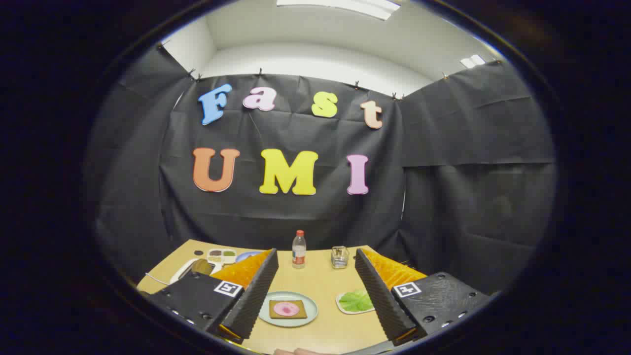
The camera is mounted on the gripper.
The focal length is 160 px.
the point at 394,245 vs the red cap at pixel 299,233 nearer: the red cap at pixel 299,233
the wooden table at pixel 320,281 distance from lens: 21.7 inches
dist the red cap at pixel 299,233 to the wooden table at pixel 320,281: 10.8 inches
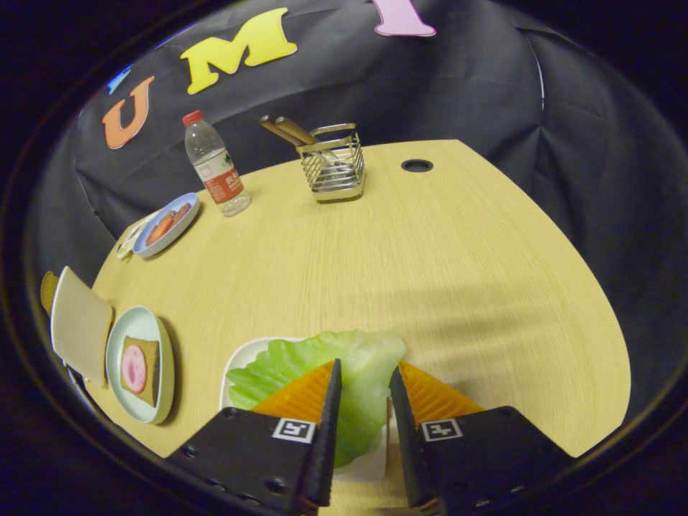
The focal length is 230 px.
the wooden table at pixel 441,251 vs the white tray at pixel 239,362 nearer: the white tray
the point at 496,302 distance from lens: 6.5 inches
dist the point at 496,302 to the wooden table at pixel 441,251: 3.3 inches
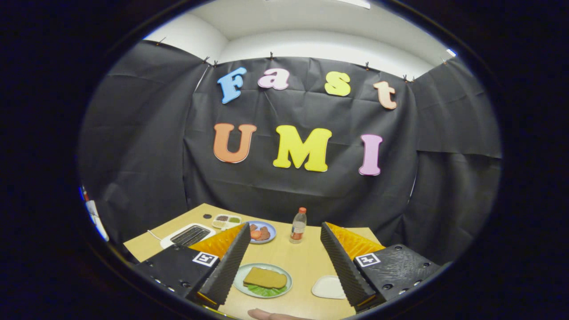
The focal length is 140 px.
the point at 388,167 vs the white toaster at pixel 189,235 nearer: the white toaster at pixel 189,235
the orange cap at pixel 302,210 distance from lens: 23.2 inches
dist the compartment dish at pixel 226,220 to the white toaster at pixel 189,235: 15.7 inches
